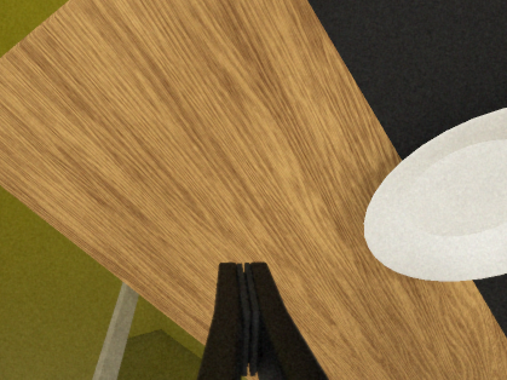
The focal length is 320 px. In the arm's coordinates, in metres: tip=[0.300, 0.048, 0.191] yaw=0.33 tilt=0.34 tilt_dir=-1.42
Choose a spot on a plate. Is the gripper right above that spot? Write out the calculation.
Plate: at (493, 194)
Spot straight below the gripper: (238, 113)
Gap right in the picture ≈ 0.198 m
Gap up in the picture ≈ -0.060 m
Picture right, in the arm's axes = (cos(yaw), sin(yaw)) = (cos(0.33), sin(0.33)) = (0.946, 0.324)
Picture up, in the arm's axes = (-sin(yaw), cos(yaw)) = (-0.324, 0.946)
Move = gap right × picture right + gap up × picture up = 0.198 × (0.946, 0.324) + (-0.060) × (-0.324, 0.946) = (0.207, 0.007) m
Target = tip + move = (0.300, 0.048) + (0.207, 0.007) = (0.507, 0.055) m
Distance to move = √(0.207² + 0.007²) = 0.207 m
Lined up (within 0.02 m)? 0.207 ≥ 0.02, so no
